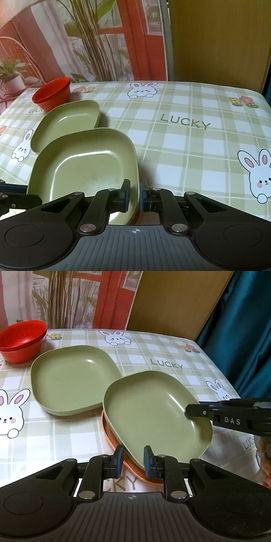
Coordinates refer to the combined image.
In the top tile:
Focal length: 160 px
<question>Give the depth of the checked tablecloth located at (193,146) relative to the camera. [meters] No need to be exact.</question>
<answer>Approximately 0.24 meters.</answer>
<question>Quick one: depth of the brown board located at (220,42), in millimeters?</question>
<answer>Approximately 322 millimeters.</answer>
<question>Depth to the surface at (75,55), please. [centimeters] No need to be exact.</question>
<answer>Approximately 46 centimeters.</answer>
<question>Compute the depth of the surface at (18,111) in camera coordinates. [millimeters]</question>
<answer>Approximately 451 millimeters.</answer>
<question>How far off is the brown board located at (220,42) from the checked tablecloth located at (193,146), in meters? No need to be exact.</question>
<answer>Approximately 0.31 meters.</answer>
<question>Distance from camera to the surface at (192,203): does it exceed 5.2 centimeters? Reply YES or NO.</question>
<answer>YES.</answer>
